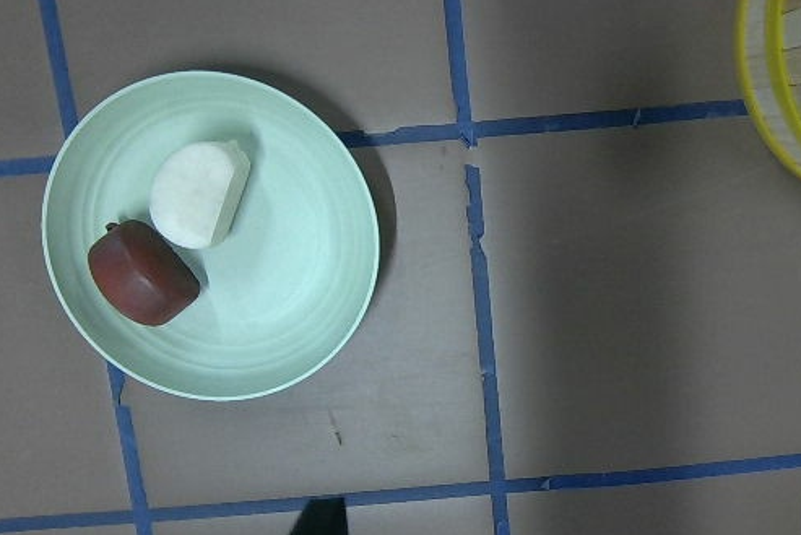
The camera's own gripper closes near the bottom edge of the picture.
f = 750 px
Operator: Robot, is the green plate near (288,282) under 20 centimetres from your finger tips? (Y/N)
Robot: N
